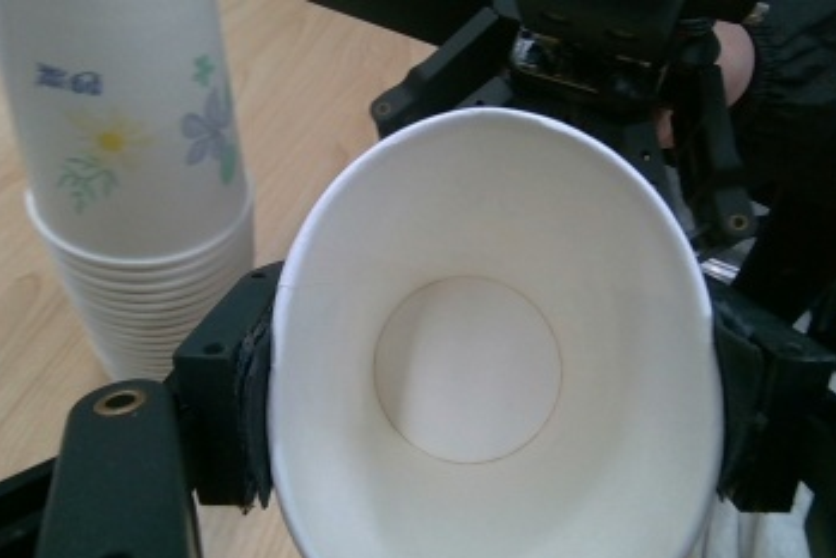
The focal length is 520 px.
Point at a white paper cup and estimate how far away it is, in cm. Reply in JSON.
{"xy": [499, 401], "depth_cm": 12.7}
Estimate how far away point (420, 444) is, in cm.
12.9
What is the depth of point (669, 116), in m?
0.17
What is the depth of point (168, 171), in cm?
15.2
